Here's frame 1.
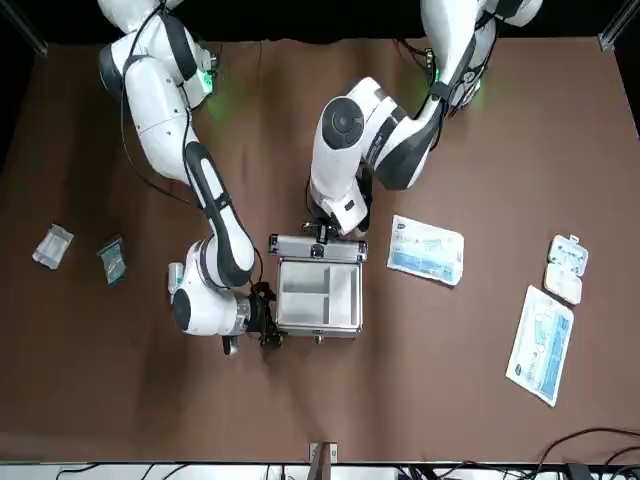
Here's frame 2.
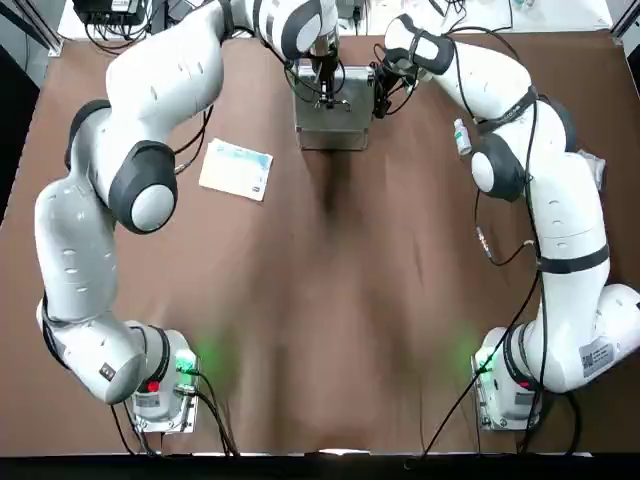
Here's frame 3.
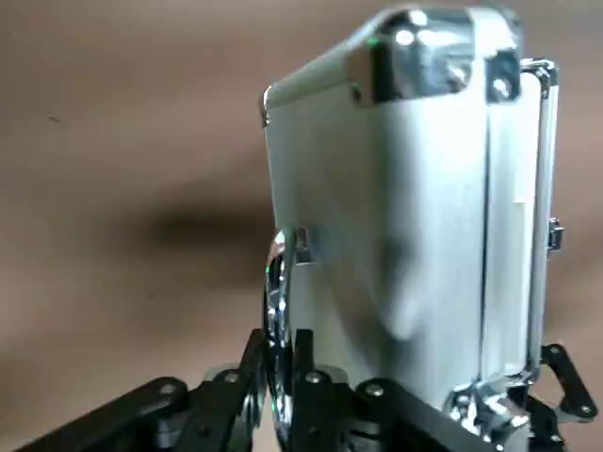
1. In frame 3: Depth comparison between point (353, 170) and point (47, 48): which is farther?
Point (47, 48), by depth.
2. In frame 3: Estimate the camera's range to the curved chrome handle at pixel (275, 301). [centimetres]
Around 14.0cm.
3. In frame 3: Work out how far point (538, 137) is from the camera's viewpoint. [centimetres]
25.6cm or so.
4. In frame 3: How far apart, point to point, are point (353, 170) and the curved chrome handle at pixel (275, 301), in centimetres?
About 5.8cm, straight-line.
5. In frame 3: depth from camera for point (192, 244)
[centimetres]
I'd say 39.3cm.
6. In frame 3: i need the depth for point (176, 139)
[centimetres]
36.3cm from the camera.
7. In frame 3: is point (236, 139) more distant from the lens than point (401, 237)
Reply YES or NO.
YES.
